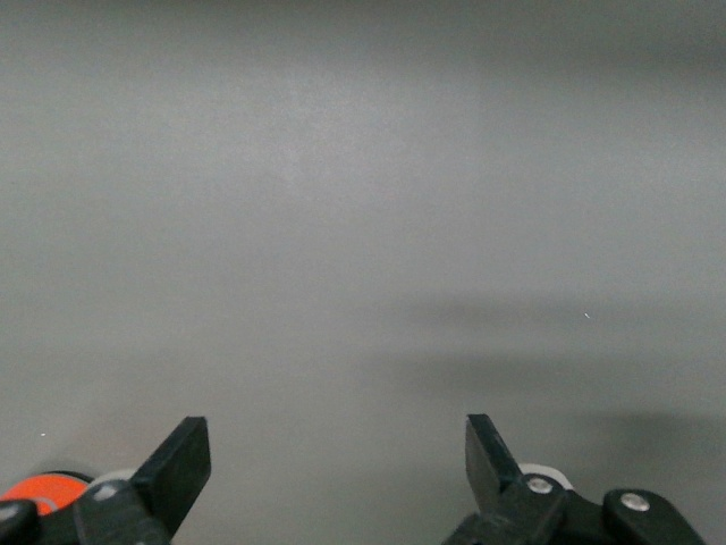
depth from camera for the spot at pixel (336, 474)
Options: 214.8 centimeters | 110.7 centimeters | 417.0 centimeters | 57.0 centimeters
57.0 centimeters

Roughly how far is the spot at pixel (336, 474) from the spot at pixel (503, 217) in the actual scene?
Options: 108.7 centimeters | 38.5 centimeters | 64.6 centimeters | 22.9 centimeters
38.5 centimeters

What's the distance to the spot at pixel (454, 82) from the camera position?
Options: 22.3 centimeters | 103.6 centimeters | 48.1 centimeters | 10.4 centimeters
48.1 centimeters

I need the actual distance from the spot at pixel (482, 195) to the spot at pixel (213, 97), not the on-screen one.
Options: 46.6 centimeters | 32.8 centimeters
32.8 centimeters

